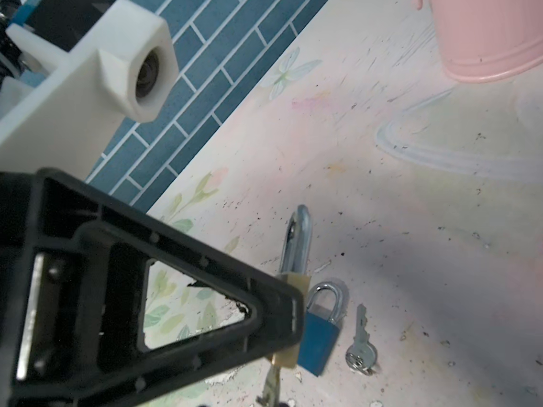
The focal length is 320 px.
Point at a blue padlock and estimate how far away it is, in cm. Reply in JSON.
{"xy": [320, 331], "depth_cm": 22.7}
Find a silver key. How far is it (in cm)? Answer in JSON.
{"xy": [361, 352], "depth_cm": 21.2}
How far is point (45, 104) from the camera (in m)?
0.107
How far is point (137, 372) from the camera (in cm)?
8.4
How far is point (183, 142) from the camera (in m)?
0.607
